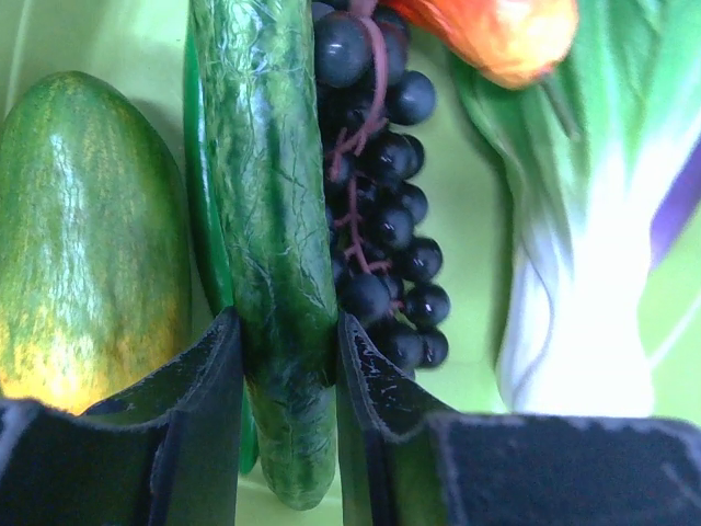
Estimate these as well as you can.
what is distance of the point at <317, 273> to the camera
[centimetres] 12.2 centimetres
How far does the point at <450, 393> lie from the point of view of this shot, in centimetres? 22.0 centimetres
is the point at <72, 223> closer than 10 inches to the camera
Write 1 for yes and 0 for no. 1
